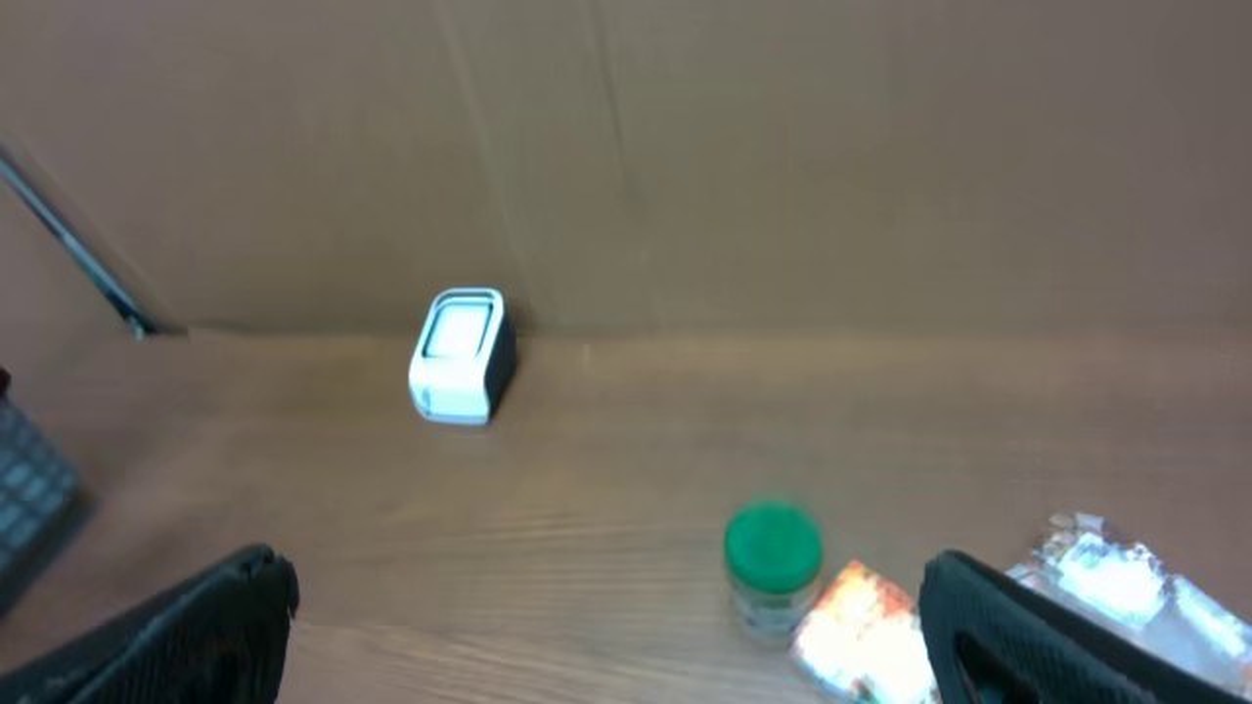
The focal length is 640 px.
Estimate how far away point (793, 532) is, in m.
0.430
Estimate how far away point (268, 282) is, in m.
0.857
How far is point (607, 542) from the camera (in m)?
0.546
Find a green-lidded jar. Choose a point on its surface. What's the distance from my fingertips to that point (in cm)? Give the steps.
Where the fingertips would meet: at (619, 582), depth ≈ 9.5 cm
Green-lidded jar: at (771, 528), depth ≈ 43.4 cm
Ahead = object depth − fingertip depth = 43.4 − 9.5 = 33.9 cm
Right of the fingertips ≈ 10.4 cm
Down from the fingertips ≈ 8.8 cm
Total distance = √(ahead² + right² + down²) = √(33.9² + 10.4² + 8.8²) = 36.5 cm
